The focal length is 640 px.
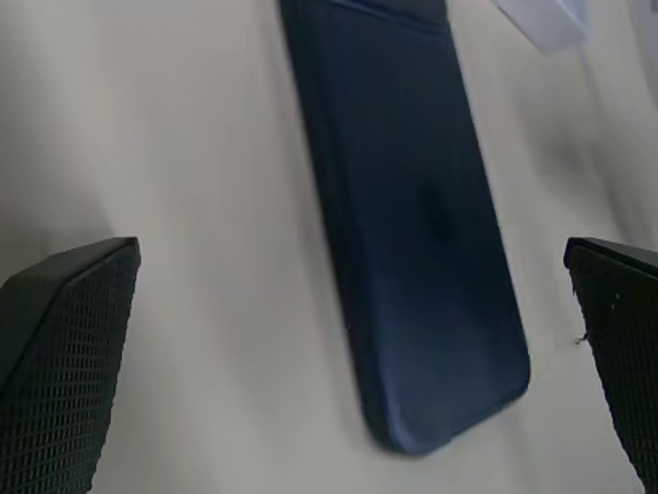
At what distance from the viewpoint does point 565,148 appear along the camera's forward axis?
0.285 metres

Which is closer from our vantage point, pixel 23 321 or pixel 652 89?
pixel 23 321

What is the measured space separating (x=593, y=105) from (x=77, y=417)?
12.18 inches

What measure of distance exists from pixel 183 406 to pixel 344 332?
0.165ft

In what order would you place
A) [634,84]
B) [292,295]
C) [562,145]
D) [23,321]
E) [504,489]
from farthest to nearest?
[634,84]
[562,145]
[504,489]
[292,295]
[23,321]

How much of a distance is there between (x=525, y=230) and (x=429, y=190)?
7.1cm

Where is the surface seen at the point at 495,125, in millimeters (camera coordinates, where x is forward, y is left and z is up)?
(238, -62, 46)

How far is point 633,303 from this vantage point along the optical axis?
85 mm

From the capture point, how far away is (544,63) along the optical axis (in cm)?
28.7

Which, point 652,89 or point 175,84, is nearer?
point 175,84

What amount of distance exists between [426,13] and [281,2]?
6.1 cm

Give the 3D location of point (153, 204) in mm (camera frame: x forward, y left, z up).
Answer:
(119, 34, 8)

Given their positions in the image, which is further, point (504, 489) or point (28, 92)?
point (504, 489)

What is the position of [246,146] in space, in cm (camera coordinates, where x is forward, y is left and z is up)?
(14.1, 1.9, 2.3)

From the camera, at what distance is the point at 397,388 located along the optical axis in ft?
0.518

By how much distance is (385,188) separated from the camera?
0.553 feet

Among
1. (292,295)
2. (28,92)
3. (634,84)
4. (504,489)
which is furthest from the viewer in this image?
(634,84)

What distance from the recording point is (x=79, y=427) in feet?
0.250

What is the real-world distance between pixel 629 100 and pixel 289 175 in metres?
0.298

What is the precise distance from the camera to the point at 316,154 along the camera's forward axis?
15.8cm

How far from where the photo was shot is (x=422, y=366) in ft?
0.548

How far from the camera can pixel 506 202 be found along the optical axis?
232mm

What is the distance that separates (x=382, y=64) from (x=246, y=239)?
7.3cm
